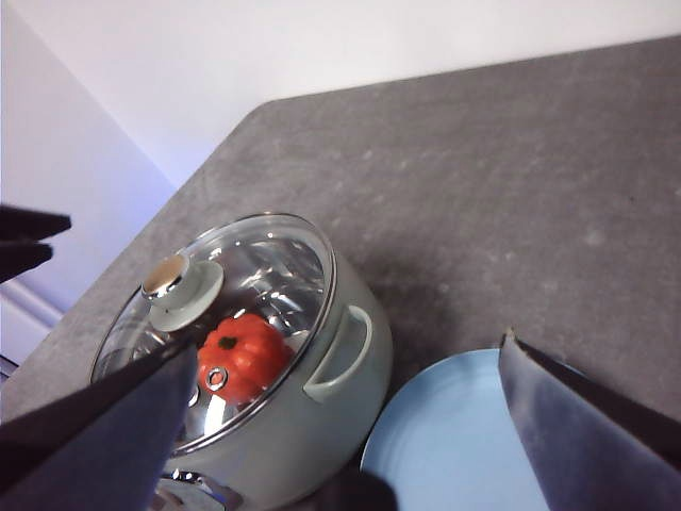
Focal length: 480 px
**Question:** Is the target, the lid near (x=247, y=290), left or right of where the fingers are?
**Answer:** Left

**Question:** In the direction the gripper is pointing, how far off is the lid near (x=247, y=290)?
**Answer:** Approx. 33.3 cm

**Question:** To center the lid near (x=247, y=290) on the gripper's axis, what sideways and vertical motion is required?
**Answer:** 10.4 cm left, 14.2 cm down

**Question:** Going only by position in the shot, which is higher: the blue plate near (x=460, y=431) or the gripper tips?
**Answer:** The gripper tips

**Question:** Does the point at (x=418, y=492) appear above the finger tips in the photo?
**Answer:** No

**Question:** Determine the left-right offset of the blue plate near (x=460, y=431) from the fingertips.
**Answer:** 1.9 cm right

